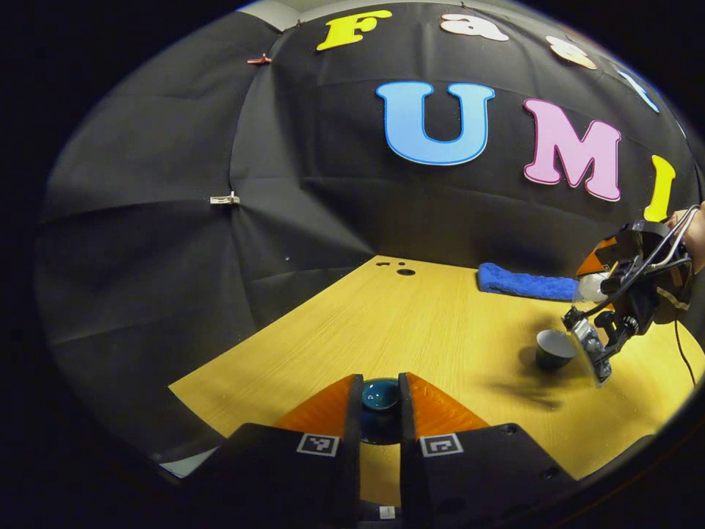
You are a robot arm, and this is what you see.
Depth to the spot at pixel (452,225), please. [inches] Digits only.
27.2
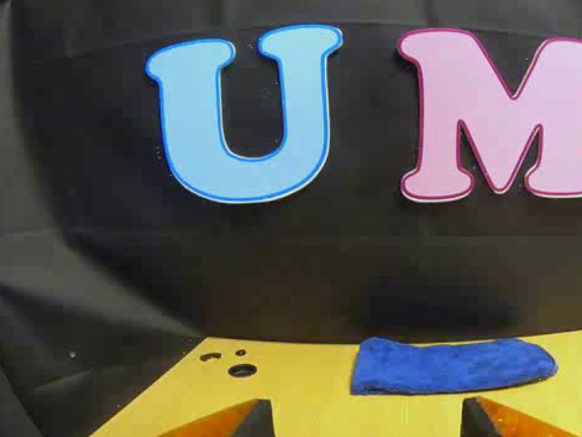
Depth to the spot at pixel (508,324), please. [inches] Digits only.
26.4
